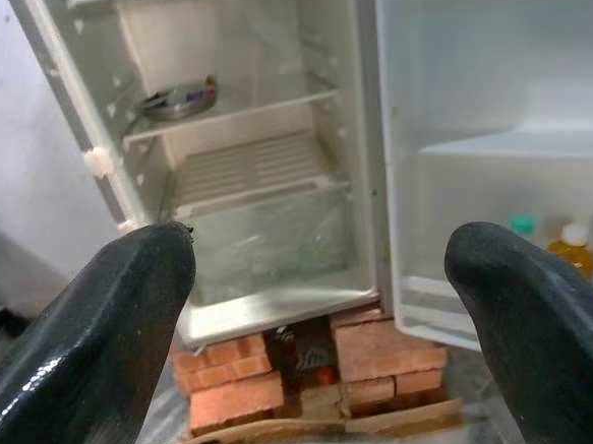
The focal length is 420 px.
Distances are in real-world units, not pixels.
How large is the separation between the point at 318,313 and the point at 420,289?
0.874ft

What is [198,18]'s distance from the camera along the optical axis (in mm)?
853

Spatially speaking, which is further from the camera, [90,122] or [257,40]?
[257,40]

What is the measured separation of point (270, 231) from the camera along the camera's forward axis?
0.85 meters

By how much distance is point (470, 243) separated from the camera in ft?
0.31

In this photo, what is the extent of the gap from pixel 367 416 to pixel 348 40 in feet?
2.37

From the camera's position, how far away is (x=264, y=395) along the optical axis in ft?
2.97

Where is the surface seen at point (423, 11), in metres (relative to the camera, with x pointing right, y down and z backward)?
(0.144, -0.239, -0.465)

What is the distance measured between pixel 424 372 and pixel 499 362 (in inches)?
32.47

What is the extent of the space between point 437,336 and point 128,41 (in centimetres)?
82.3

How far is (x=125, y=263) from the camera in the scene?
2.79 inches

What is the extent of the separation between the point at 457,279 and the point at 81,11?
731 millimetres

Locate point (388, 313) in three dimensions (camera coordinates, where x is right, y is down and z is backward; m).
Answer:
(0.186, 0.188, -0.847)

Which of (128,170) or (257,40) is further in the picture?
(257,40)

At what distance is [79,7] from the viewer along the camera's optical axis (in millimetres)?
623

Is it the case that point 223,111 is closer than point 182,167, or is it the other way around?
point 223,111

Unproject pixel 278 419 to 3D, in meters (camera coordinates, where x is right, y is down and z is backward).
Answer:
(-0.041, 0.430, -0.901)

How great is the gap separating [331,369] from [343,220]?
38.3cm

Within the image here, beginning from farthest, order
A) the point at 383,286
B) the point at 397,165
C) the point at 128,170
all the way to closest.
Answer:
the point at 383,286 → the point at 128,170 → the point at 397,165

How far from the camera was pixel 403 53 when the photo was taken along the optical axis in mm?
484

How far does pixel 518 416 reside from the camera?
0.08 meters

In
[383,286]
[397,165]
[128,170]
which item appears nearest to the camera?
[397,165]

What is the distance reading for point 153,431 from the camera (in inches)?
37.29
